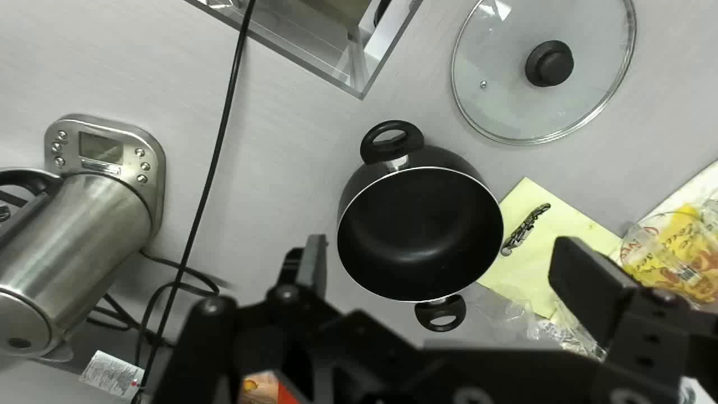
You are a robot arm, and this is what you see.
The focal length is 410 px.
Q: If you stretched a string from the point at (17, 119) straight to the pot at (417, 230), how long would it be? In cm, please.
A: 63.5
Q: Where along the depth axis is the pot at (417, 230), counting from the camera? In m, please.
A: 0.709
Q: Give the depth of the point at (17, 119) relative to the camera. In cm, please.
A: 60.6
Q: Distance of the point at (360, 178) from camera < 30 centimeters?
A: No
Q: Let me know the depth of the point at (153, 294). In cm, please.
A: 78.6
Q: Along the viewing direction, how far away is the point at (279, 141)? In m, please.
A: 0.631
